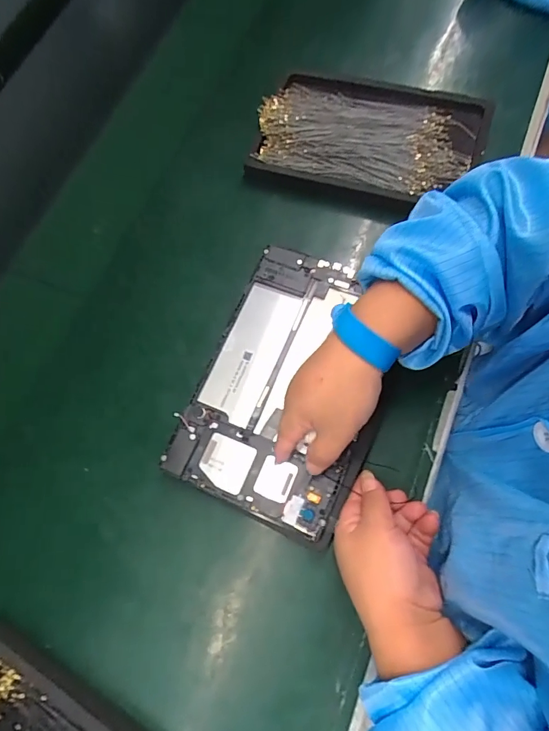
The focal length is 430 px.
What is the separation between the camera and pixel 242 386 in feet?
1.274

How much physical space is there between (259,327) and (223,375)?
0.057 m

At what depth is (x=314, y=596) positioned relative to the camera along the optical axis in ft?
1.142

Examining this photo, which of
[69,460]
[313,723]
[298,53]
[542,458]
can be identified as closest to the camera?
[542,458]

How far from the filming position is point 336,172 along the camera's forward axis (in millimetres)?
454

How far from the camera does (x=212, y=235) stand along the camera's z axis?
0.484 metres

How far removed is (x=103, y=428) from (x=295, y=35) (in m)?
0.745

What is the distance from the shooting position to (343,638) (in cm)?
33.9

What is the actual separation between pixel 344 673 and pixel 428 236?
331mm

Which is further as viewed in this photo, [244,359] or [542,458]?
[244,359]

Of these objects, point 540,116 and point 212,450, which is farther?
point 540,116

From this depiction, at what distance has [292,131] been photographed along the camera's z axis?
464 millimetres

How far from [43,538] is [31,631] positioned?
0.236 ft

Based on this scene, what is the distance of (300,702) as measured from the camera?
32.8 cm

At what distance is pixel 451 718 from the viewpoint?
0.772 ft

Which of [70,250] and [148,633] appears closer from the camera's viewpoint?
[148,633]

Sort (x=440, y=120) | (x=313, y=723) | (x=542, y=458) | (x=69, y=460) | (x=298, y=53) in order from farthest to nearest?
(x=298, y=53) → (x=440, y=120) → (x=69, y=460) → (x=313, y=723) → (x=542, y=458)

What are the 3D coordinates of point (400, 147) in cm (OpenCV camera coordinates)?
(13.1, -22.7, 44.5)

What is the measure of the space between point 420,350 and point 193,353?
0.220 metres

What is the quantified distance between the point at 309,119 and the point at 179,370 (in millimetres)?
303

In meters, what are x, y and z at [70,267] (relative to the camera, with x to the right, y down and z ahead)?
(-0.229, -0.110, 0.480)

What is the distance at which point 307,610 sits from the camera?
1.135 ft

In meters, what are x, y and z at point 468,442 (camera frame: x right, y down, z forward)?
(0.162, 0.065, 0.358)
